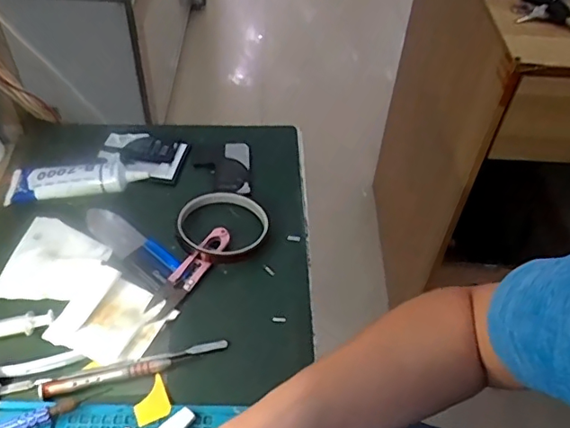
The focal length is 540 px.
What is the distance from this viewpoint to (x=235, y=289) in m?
0.462

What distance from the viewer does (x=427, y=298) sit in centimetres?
42.1

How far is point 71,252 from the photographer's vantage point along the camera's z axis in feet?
1.590

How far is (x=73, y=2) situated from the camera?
3.707 ft

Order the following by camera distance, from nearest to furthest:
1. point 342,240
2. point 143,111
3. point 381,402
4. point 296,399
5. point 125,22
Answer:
1. point 296,399
2. point 381,402
3. point 125,22
4. point 143,111
5. point 342,240

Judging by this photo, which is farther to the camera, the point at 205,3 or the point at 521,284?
the point at 205,3

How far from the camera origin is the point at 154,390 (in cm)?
39.8

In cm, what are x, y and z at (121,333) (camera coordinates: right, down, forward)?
(-12.8, 9.3, 42.0)

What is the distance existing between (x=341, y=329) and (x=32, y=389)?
135.2 centimetres

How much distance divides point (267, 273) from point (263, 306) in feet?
0.106

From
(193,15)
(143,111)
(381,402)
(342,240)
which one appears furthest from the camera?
(193,15)

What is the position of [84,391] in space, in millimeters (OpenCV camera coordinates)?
(-145, 129, 389)

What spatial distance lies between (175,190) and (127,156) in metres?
0.071

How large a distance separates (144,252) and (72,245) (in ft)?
0.219

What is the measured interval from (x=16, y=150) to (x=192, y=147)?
0.610 ft

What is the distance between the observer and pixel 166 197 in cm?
53.1

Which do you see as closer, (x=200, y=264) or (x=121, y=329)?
(x=121, y=329)

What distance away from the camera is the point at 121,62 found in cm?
121.0

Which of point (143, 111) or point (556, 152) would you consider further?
point (143, 111)

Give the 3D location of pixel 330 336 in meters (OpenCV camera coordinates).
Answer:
(0.141, 0.381, 1.665)

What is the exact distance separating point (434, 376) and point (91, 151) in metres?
0.400

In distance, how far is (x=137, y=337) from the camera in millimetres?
420

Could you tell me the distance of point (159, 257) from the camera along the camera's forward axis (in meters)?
0.482
